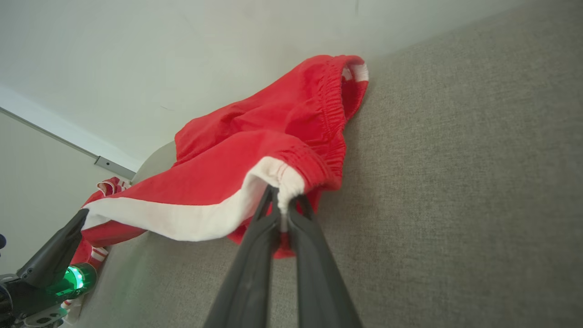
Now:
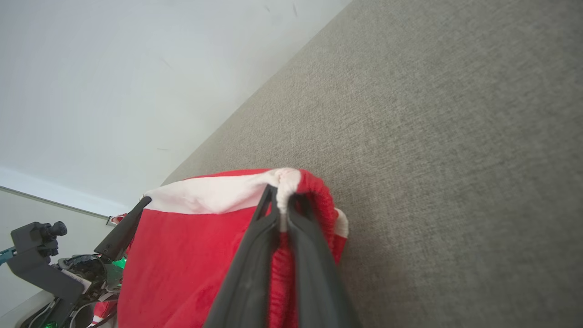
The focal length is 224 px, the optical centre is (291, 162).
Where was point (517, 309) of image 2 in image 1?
on the gripper
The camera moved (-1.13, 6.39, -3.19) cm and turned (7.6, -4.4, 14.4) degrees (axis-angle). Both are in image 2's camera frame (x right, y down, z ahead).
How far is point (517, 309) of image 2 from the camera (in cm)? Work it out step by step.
In image 1: it moves with the camera, so can't triangulate
Depth ≈ 7.0 cm
